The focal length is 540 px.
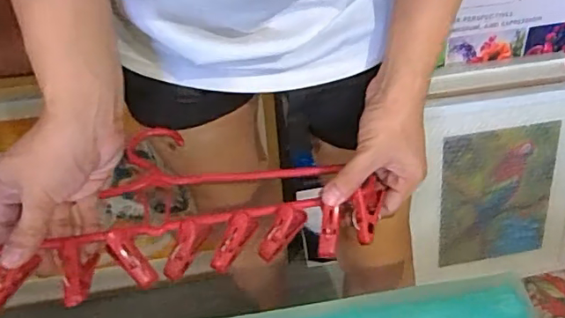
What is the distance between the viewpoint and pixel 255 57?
17.57 inches

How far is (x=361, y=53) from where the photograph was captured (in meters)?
0.500

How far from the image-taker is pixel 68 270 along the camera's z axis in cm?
44.9

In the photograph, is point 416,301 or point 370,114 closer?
point 416,301

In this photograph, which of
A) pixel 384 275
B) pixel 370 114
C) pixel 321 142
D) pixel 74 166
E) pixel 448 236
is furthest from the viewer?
pixel 448 236

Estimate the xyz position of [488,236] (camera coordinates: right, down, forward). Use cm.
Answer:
(40.5, 15.3, 102.8)

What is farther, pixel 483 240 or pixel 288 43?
pixel 483 240

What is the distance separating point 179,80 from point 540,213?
821 mm

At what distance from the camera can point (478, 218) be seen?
1010 mm

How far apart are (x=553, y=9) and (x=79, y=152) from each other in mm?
812

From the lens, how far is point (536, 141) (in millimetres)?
942

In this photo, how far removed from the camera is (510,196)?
0.998 m

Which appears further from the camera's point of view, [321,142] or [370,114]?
[321,142]

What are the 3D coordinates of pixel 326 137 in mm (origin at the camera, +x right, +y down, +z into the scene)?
(47, -23, 566)

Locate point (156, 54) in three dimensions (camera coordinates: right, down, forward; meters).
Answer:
(-0.110, -0.094, 0.495)

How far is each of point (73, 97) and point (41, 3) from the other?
0.220 feet

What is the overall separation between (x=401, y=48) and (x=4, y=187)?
32.8 cm

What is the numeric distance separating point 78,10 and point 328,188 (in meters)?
0.236

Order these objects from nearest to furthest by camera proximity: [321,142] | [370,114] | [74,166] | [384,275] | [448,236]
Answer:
[74,166]
[370,114]
[321,142]
[384,275]
[448,236]

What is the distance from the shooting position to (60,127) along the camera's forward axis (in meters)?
0.412

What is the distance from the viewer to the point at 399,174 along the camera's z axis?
47.7 cm

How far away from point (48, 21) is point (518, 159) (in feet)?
2.717

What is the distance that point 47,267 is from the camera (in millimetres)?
487
